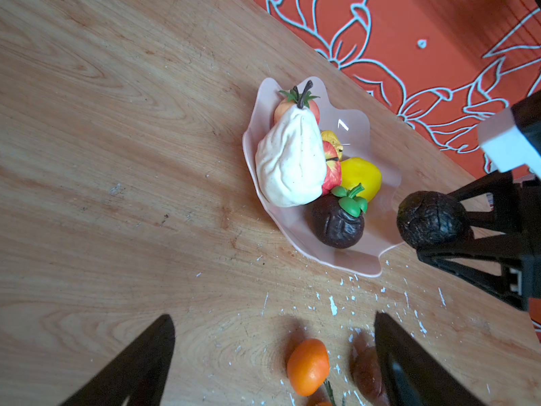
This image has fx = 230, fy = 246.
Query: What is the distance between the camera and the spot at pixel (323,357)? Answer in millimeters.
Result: about 211 millimeters
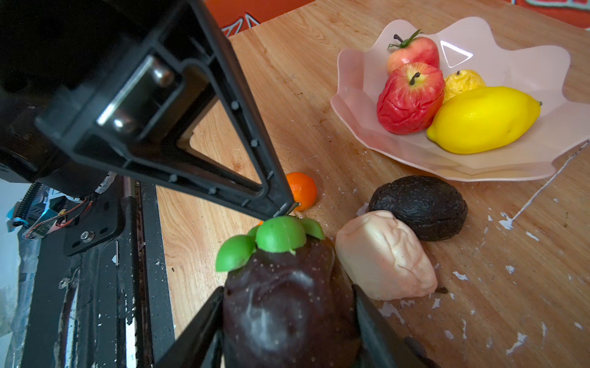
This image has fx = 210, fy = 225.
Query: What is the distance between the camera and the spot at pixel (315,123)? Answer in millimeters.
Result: about 318 millimeters
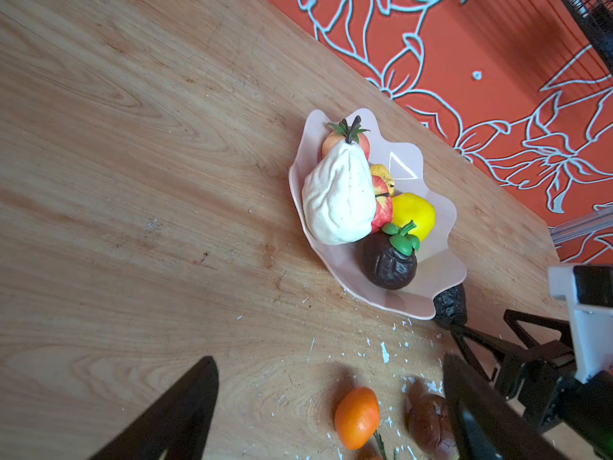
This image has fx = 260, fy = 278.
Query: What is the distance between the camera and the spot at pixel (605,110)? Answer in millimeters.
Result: about 472 millimeters
